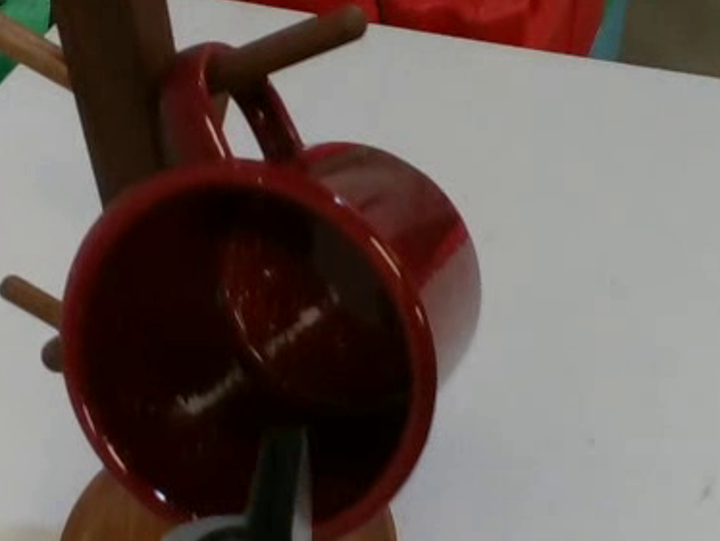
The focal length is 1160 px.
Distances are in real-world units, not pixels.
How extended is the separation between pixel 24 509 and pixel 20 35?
1.000ft

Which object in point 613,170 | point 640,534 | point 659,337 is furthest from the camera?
point 613,170

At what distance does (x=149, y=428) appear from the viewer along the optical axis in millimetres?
321

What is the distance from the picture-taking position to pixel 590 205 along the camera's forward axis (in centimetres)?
67.7

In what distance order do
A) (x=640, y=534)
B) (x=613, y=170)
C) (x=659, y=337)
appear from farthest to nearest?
(x=613, y=170)
(x=659, y=337)
(x=640, y=534)

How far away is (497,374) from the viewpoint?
0.593 metres

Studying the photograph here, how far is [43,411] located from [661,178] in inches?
14.75

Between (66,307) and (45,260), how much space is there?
0.390m

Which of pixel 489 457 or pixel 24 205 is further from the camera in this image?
pixel 24 205

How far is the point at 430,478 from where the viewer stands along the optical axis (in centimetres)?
55.1

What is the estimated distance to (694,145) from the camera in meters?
0.710

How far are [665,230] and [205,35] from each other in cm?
35.2

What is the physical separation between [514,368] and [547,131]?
0.633 feet

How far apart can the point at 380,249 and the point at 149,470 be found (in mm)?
94

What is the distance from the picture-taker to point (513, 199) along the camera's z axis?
684 mm

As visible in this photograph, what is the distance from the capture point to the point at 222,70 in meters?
0.300

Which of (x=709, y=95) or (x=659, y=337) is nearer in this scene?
(x=659, y=337)

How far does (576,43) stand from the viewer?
3.520 ft

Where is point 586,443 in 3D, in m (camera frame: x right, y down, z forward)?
(0.108, 0.083, 0.561)

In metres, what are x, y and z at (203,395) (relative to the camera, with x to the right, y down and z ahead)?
(-0.047, 0.037, 0.346)

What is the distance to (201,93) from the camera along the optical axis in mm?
296

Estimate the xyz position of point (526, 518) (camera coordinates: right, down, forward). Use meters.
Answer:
(0.076, 0.113, 0.533)

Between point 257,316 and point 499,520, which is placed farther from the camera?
point 499,520
